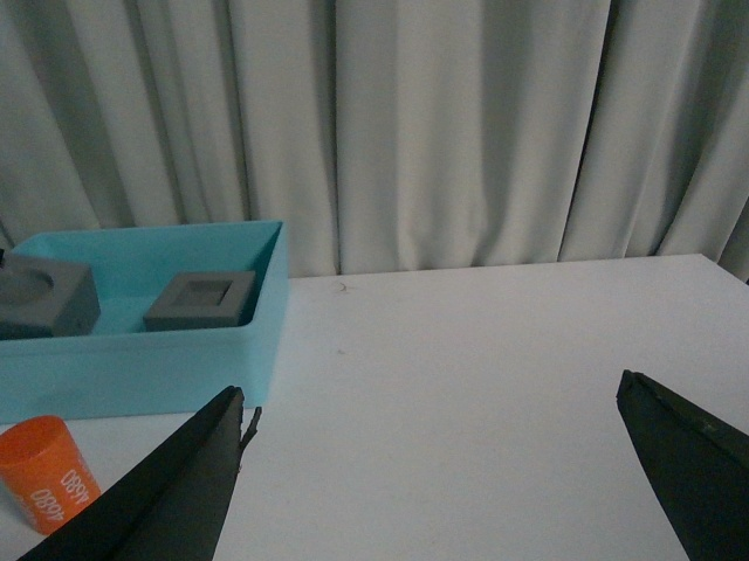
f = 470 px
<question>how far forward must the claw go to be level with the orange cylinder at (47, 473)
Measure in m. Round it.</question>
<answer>0.14 m</answer>
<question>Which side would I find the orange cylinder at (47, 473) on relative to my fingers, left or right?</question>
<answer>left</answer>
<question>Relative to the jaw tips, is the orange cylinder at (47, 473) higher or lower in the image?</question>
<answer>lower</answer>
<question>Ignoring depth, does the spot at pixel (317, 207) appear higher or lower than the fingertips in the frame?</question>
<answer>higher</answer>
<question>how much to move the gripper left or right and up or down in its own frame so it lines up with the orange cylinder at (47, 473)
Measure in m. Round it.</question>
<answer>left 0.24 m, down 0.21 m</answer>
